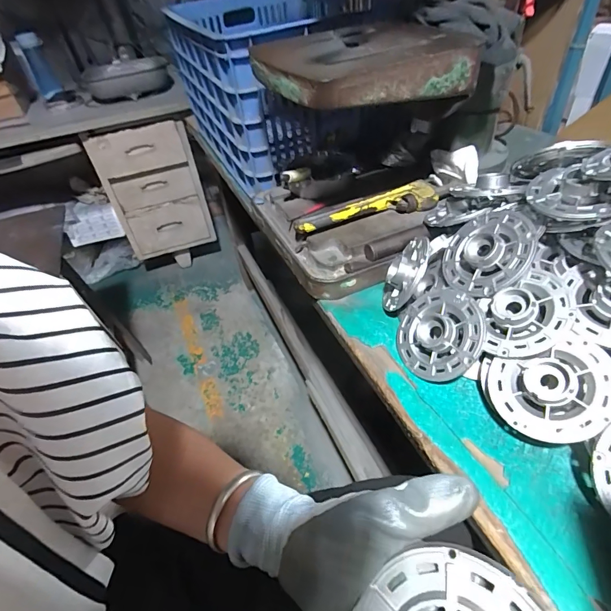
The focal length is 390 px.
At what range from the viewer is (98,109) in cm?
146.0

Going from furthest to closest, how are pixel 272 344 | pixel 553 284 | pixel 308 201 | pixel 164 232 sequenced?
pixel 164 232 → pixel 272 344 → pixel 308 201 → pixel 553 284

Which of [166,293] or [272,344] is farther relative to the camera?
[166,293]

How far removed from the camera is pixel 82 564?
0.778 feet

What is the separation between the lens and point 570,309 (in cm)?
40.4

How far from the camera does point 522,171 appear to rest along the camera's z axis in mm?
536

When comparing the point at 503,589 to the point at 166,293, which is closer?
the point at 503,589

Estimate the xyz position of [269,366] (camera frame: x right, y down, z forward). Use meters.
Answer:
(-0.128, 0.219, 1.397)

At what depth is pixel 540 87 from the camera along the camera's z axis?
0.921 m

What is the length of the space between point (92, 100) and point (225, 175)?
35.03 inches

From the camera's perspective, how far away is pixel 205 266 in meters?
1.853

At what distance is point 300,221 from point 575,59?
761mm

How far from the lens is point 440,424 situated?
0.436m

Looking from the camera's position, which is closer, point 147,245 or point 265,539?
point 265,539

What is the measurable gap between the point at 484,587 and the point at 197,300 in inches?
64.66

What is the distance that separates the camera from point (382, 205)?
0.646 meters

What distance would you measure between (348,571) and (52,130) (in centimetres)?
167.9

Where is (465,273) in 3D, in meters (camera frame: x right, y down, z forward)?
(0.198, -0.040, 0.486)

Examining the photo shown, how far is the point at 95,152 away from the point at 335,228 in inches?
47.34

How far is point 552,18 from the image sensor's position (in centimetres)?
81.2

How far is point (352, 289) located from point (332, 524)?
0.402m

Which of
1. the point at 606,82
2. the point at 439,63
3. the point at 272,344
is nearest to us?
the point at 439,63

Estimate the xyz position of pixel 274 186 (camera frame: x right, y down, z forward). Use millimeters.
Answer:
(-65, -251, 826)
